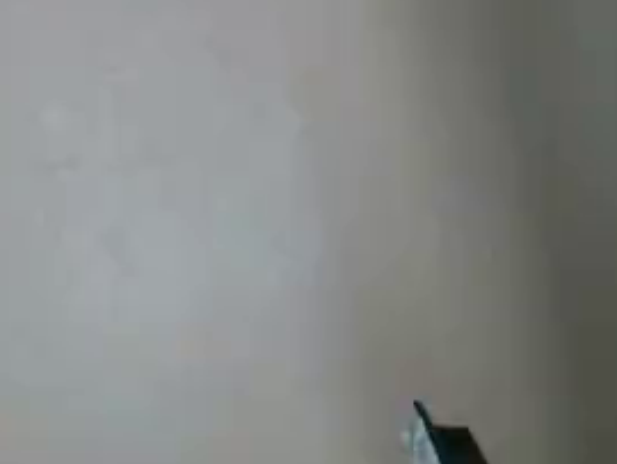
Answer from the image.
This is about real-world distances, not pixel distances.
I'm wondering how far the point at column 357, row 85 is from the point at column 364, row 385. Answer in a sentence.
From the point at column 364, row 385 to the point at column 357, row 85 it is 7.6 inches.
What distance is the point at column 412, row 179 from the camera at? Answer in a sentence.
The point at column 412, row 179 sits 21.1 inches from the camera.
What's the camera's distance to the point at column 364, row 460? Answer in a sentence.
The z-distance from the camera to the point at column 364, row 460 is 23.5 inches.
At what distance from the camera does the point at column 275, row 408 appear? Answer in a sentence.
As far as I can tell, the point at column 275, row 408 is 23.0 inches from the camera.
Could you estimate how far the point at column 357, row 85 is from the camera? Answer in a sentence.
Seen from the camera, the point at column 357, row 85 lies at a depth of 20.3 inches.
What is the Euclidean distance between the point at column 567, row 344 and the point at column 364, row 460? Answer in a sentence.
The point at column 364, row 460 lies at a distance from the point at column 567, row 344 of about 5.9 inches.
Checking: how far is the point at column 565, row 211 from my camera right now? Answer in a sentence.
The camera sees the point at column 565, row 211 at a depth of 21.4 inches.
